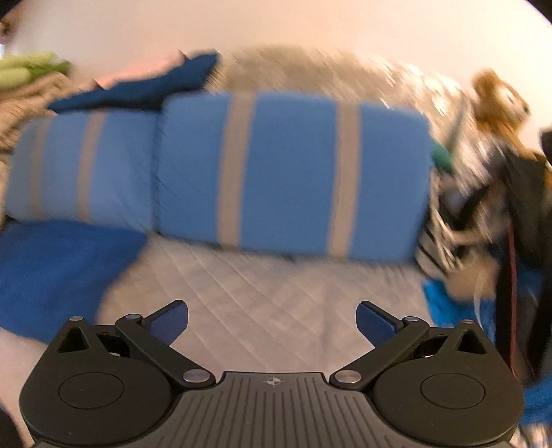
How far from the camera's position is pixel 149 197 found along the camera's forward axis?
1.619ft

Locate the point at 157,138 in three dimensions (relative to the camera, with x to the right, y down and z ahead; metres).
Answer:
(-0.229, -0.205, 0.449)

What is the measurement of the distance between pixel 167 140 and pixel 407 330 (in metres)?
0.491

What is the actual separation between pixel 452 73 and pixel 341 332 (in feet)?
2.781

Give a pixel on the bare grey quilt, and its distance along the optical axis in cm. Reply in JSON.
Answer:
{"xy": [276, 293], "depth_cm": 43.5}

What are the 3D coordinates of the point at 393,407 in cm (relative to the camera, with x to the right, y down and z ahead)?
(2.6, 3.6, 4.5)

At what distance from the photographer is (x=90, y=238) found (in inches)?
17.39

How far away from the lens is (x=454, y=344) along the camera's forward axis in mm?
65

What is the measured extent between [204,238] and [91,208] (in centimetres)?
26.2

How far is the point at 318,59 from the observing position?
0.443 metres

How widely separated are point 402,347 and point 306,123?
401 mm

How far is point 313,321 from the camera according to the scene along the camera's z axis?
1.252ft

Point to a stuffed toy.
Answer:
[497,103]

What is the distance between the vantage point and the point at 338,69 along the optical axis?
45.2 cm

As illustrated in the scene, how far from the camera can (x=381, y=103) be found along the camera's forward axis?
0.482 metres

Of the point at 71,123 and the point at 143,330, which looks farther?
the point at 71,123

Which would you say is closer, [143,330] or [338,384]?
[338,384]

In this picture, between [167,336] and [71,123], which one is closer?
[167,336]

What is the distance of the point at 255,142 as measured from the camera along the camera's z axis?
41.4cm
